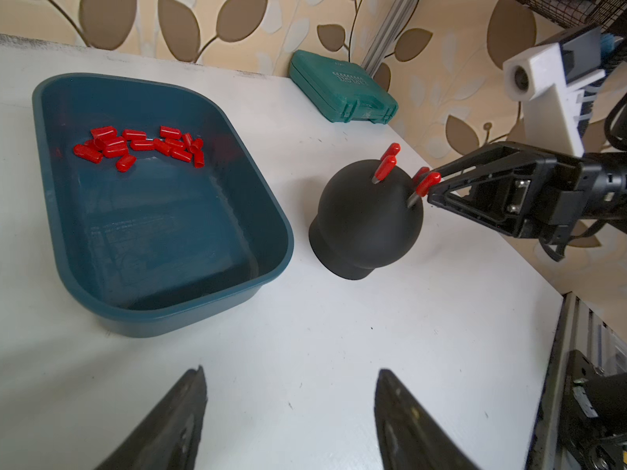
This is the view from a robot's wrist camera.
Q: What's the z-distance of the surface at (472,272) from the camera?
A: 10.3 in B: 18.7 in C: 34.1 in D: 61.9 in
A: B
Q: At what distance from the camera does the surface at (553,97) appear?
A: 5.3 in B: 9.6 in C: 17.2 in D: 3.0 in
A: B
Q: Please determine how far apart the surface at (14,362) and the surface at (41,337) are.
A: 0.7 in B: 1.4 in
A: A
